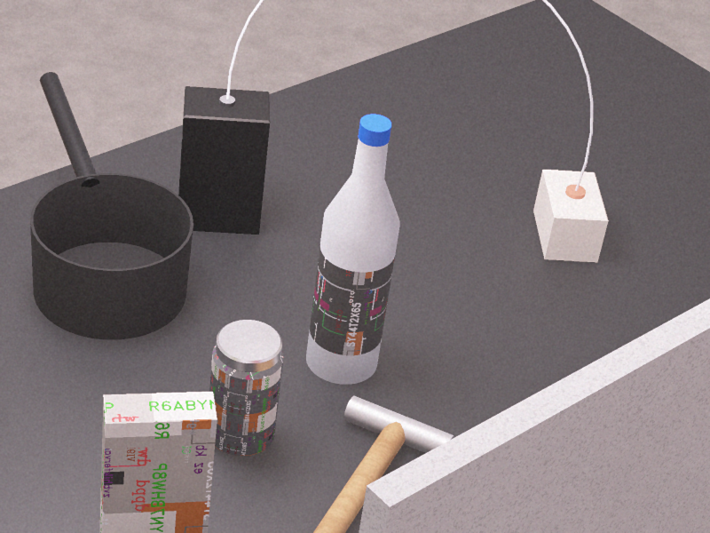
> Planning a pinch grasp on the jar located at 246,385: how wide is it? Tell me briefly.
The jar located at 246,385 measures 0.07 m across.
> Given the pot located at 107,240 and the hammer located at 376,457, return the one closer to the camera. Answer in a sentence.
Of the two, the pot located at 107,240 and the hammer located at 376,457, the one nearest the camera is the hammer.
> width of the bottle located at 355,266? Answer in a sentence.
The real width of the bottle located at 355,266 is roughly 0.07 m.
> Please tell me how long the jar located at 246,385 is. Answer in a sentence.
Taking its longest dimension, the jar located at 246,385 measures about 0.14 m.
